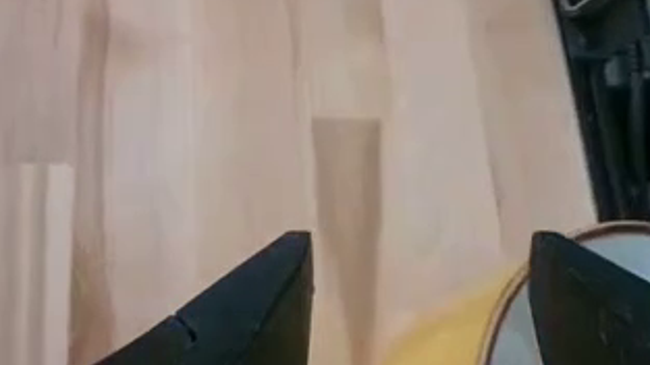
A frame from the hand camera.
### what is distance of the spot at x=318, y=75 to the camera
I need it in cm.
It's about 29.8 centimeters away.

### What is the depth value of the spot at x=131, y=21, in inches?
About 11.2 inches from the camera.

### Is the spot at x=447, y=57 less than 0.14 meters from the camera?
No

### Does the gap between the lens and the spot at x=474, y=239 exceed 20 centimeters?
Yes

